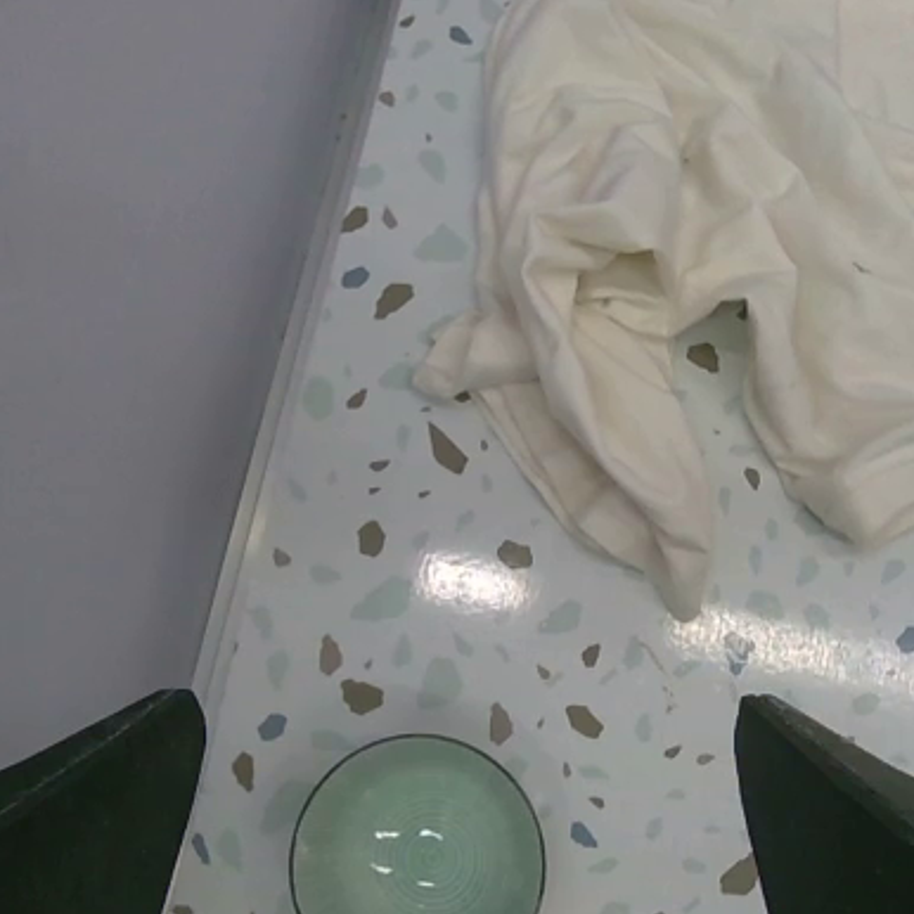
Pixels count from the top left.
Q: In the photo, does the cream cloth at pixel (683, 159) need to be moved right or left to come in line with the stationary gripper?
A: Left.
Q: Along the camera's axes, how far is it from the pale green bowl at pixel (420, 841) to the cream cloth at pixel (683, 159) in each of left/right, up/down and forward/back?
A: Right by 136 millimeters; up by 350 millimeters; forward by 41 millimeters.
